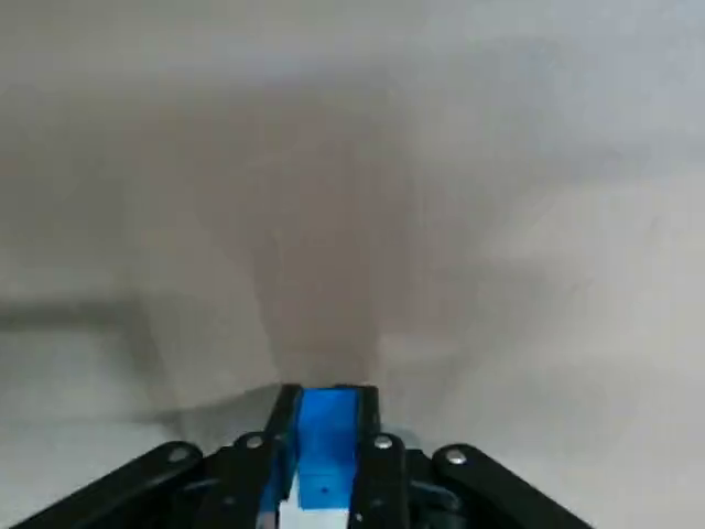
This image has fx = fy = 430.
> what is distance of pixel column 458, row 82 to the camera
12.7 cm
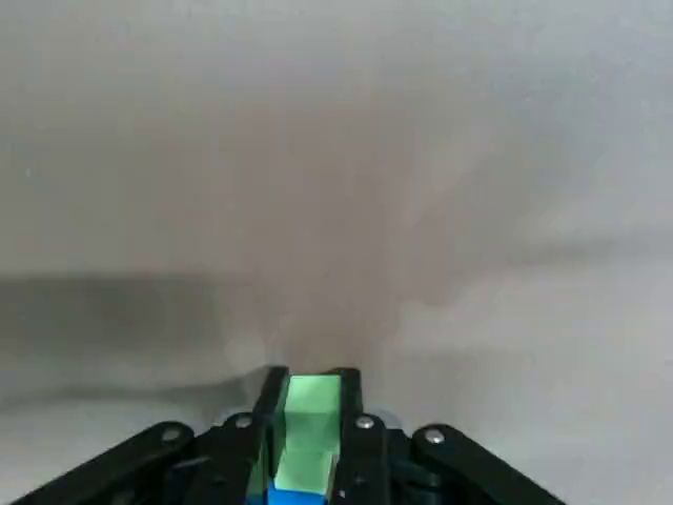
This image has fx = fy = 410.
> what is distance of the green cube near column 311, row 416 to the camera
13.8 cm
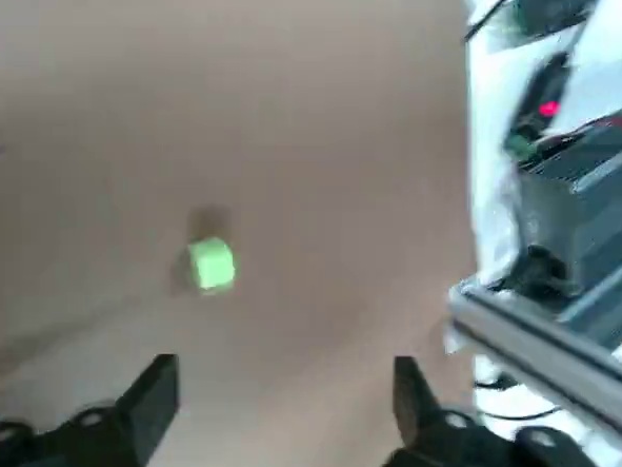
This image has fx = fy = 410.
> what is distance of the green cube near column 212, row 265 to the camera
23.9 cm
